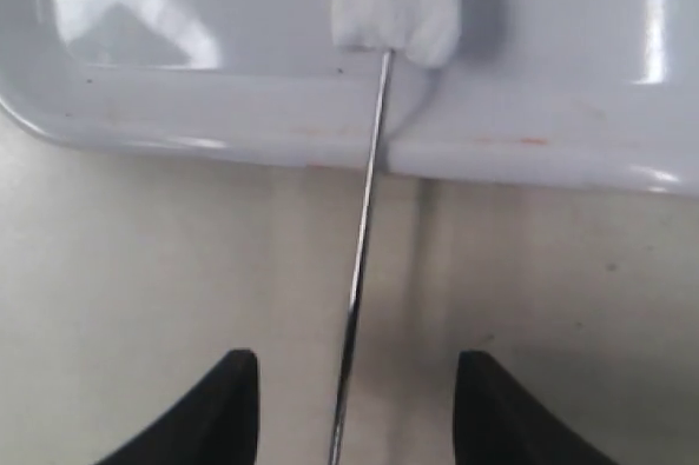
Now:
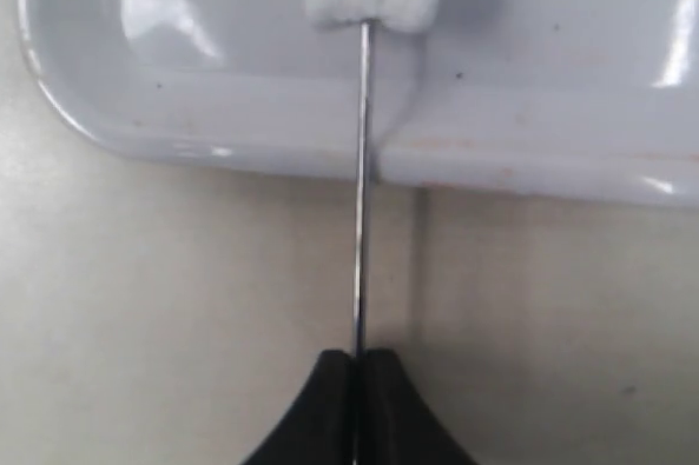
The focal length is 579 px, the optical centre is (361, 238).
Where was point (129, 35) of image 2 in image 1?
[65, 38]
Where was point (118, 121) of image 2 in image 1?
[55, 115]
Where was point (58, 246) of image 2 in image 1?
[10, 226]
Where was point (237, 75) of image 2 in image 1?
[157, 74]
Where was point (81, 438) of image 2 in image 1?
[39, 394]
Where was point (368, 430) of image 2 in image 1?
on the gripper
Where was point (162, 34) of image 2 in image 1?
[91, 37]
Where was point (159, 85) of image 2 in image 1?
[90, 82]
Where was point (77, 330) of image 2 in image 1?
[30, 299]
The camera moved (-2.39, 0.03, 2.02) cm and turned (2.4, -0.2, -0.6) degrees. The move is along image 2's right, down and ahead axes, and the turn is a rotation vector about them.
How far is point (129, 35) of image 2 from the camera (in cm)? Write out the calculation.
In image 1: (65, 38)
Lens distortion: small
With the camera's turn undone = (65, 38) rotated by (-2.4, 0.2, 0.6) degrees = (73, 62)
Disparity in x = 73 - 129 = -56 px
Pixels from centre = 73 - 361 = -288 px
Depth = (focal length * move right - pixels from centre * move ahead) / disparity = (579 * (-2.39) - (-288) * 2.02) / (-56) = (-1383.81 - (-581.76)) / (-56) = -802.05 / (-56) = 14.3 cm
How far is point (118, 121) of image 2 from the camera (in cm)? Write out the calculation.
In image 1: (55, 115)
Lens distortion: small
With the camera's turn undone = (55, 115) rotated by (-2.4, 0.2, 0.6) degrees = (61, 137)
Disparity in x = 61 - 118 = -57 px
Pixels from centre = 61 - 361 = -300 px
Depth = (focal length * move right - pixels from centre * move ahead) / disparity = (579 * (-2.39) - (-300) * 2.02) / (-57) = (-1383.81 - (-606)) / (-57) = -777.81 / (-57) = 13.6 cm
